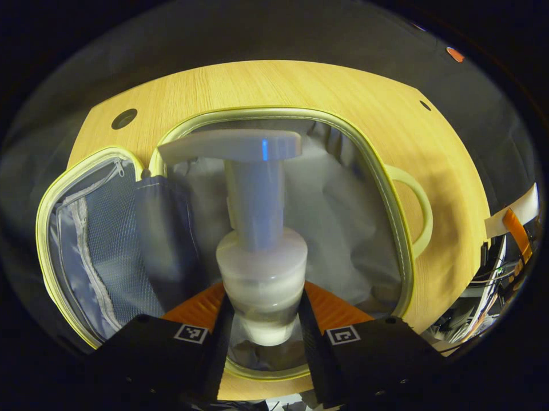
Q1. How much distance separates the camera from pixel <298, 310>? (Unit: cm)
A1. 11.2 cm

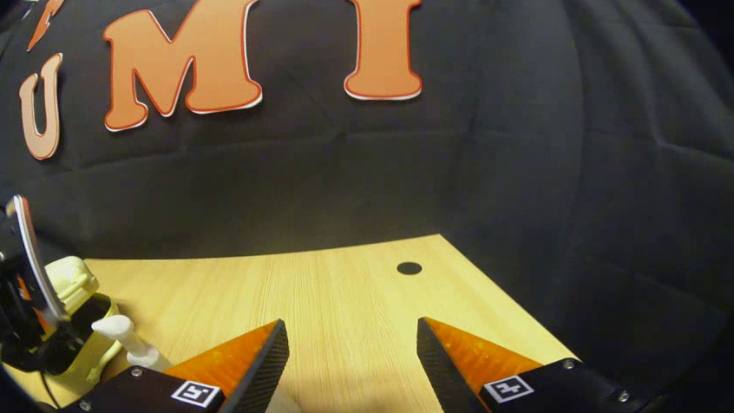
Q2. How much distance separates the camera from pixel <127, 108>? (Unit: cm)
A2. 35.8 cm

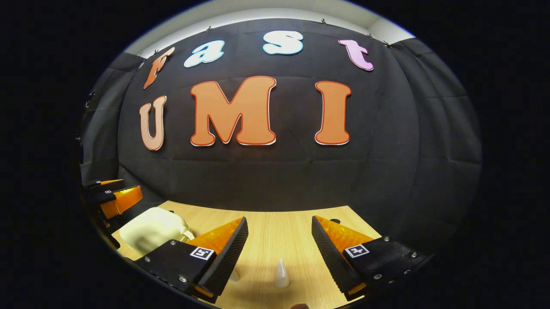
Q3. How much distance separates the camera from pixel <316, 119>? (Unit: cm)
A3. 49.4 cm

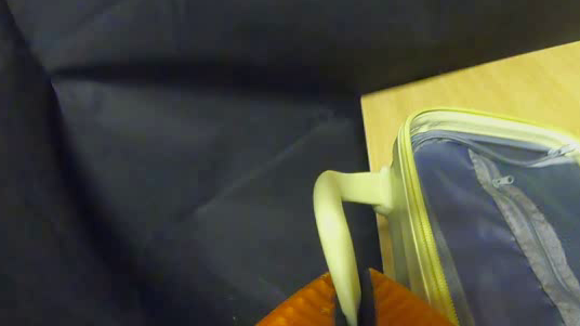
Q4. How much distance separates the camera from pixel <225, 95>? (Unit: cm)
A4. 51.4 cm

